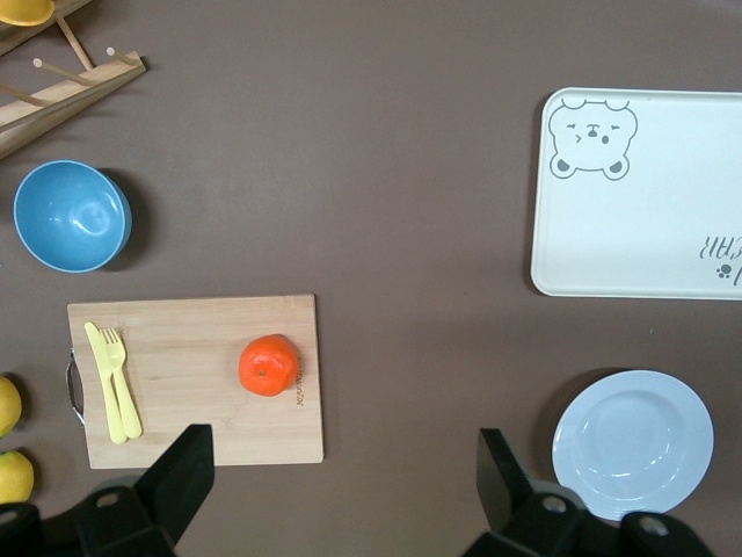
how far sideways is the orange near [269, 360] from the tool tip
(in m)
Left: 0.119 meters.
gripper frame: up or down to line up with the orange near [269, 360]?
Down.
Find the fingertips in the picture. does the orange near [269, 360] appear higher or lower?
Higher.
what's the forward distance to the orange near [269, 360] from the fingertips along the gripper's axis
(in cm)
38.0 centimeters.
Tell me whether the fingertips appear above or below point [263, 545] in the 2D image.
Above.
